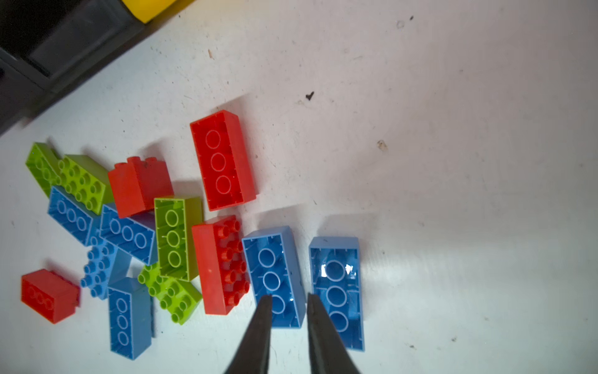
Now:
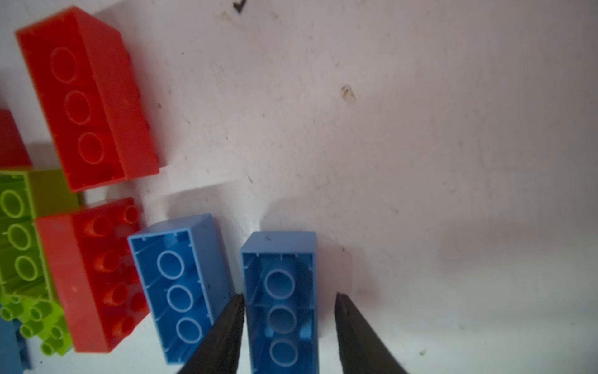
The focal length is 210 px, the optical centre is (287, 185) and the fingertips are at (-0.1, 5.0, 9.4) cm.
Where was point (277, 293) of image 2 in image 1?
[333, 277]
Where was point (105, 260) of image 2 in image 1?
[227, 253]
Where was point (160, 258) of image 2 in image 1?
[260, 253]
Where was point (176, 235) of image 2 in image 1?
[271, 238]
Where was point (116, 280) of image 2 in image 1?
[231, 267]
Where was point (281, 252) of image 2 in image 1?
[335, 248]
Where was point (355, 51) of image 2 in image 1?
[386, 119]
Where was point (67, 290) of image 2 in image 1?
[205, 271]
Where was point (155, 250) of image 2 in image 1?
[256, 248]
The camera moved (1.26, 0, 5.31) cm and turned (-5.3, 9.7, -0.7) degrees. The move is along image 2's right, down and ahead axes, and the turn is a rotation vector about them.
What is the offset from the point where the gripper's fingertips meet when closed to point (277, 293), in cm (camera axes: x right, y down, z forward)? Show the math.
In image 1: (333, 277)
Lens distortion: small
Corrected for the turn = (333, 277) rotated by (5.3, -9.7, 0.7) degrees = (295, 253)
Shift in y = 253 - 293 = -40 px
Pixels from centre = 253 - 185 = 68 px
Depth = (focal length × move down - pixels from centre × move ahead) / shift = (210 × 0 - 68 × 5.31) / (-40) = (0 - 361.08) / (-40) = -361.08 / (-40) = 9.0 cm
Right of the camera ≈ -0.4 cm
Down from the camera ≈ 4.3 cm
From the fingertips = (right, down, depth) - fingertips = (-0.4, 4.3, 9.0) - (-0.1, 5.0, 9.4) = (-0.3, -0.7, -0.4) cm
Would closing now pinch that exact spot? yes
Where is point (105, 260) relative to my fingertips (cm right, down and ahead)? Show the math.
In image 1: (227, 253)
Lens distortion: small
Corrected for the turn = (227, 253) rotated by (5.3, -9.7, 0.7) degrees = (188, 235)
Shift in x = 188 - 105 = 83 px
Pixels from centre = 188 - 287 = -99 px
Depth = (focal length × move right - pixels from centre × move ahead) / shift = (210 × 1.26 - (-99) × 5.31) / 83 = (264.6 - (-525.69)) / 83 = 790.29 / 83 = 9.5 cm
Right of the camera ≈ -8.2 cm
Down from the camera ≈ 3.2 cm
From the fingertips = (right, down, depth) - fingertips = (-8.2, 3.2, 9.5) - (-0.1, 5.0, 9.4) = (-8.1, -1.8, 0.1) cm
Would closing now pinch that exact spot? no
